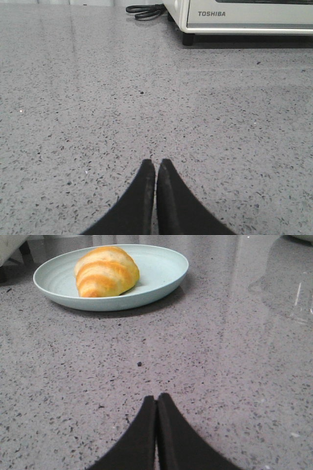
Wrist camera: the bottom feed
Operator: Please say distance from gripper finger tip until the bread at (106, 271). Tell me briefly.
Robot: 21.6cm in a straight line.
